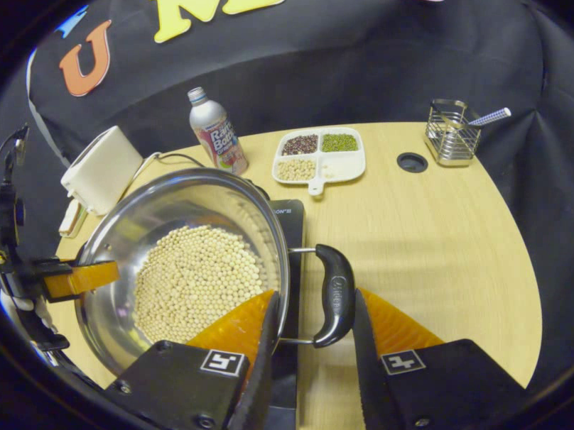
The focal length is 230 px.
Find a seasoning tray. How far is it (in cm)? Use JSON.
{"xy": [339, 165], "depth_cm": 36.5}
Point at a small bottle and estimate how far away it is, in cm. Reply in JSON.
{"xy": [210, 124], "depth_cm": 31.9}
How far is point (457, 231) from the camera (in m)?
0.263
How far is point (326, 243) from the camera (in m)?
0.289
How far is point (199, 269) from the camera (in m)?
0.217
